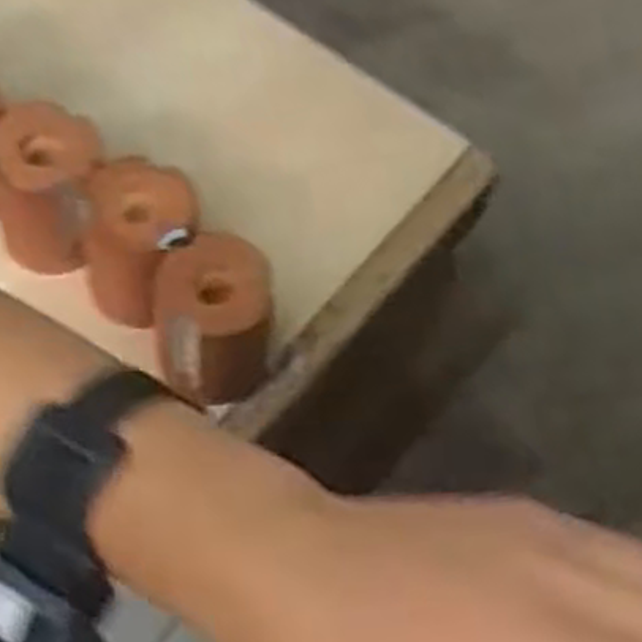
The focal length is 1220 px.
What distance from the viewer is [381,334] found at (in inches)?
48.96

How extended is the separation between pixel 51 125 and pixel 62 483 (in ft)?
1.630

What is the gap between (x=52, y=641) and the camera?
365 mm

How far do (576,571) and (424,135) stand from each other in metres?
0.656

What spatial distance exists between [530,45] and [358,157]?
734 millimetres

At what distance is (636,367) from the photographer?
4.719 feet

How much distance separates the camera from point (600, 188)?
145.5 cm

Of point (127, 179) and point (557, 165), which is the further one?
point (557, 165)

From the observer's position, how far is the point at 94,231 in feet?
2.668

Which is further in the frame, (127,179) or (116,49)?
(116,49)

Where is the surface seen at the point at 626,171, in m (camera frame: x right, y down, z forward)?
(0.351, -0.171, 1.441)

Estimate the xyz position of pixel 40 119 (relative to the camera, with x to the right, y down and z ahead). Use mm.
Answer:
(-191, -137, 827)

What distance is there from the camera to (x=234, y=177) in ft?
3.045

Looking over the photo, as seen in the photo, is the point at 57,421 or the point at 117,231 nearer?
the point at 57,421

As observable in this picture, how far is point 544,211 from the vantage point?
148.1cm

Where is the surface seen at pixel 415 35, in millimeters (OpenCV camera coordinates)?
(118, -361, 1581)

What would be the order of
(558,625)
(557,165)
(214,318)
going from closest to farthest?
(558,625)
(214,318)
(557,165)

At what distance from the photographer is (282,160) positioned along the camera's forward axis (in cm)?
93.5

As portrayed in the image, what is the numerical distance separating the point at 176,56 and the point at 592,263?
2.188 feet

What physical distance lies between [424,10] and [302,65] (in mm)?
683

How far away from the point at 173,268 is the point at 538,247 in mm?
777

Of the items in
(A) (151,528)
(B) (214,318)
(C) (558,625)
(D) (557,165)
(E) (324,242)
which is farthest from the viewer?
(D) (557,165)

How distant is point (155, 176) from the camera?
32.03 inches
